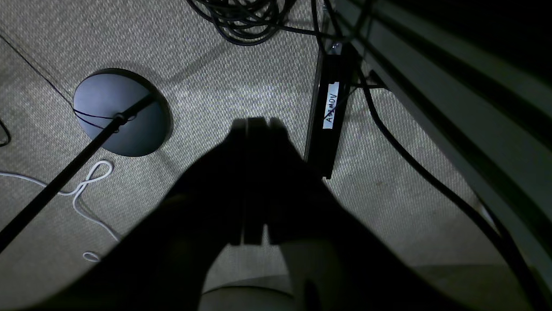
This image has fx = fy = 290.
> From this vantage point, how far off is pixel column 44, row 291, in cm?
130.1cm
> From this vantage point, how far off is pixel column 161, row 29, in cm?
64.9cm
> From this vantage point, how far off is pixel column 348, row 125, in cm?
79.7cm
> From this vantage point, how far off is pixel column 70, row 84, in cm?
72.2cm
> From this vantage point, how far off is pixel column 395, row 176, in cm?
90.5cm
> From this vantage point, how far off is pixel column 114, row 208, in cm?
99.4cm
